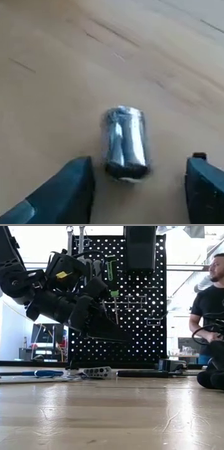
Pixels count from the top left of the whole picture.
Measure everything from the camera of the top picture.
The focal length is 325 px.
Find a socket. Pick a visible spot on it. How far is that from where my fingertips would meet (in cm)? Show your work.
Where the fingertips would meet: pixel (139, 171), depth ~ 10.9 cm
Socket: pixel (123, 143), depth ~ 10.5 cm
Forward = object depth - fingertip depth = 10.5 - 10.9 = -0.4 cm
Right of the fingertips ~ -0.5 cm
Down from the fingertips ~ -0.9 cm
Total distance = sqrt(forward**2 + right**2 + down**2) = sqrt((-0.4)**2 + (-0.5)**2 + (-0.9)**2) = 1.1 cm
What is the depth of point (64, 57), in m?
0.137
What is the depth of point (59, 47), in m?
0.140
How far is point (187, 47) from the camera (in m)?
0.142
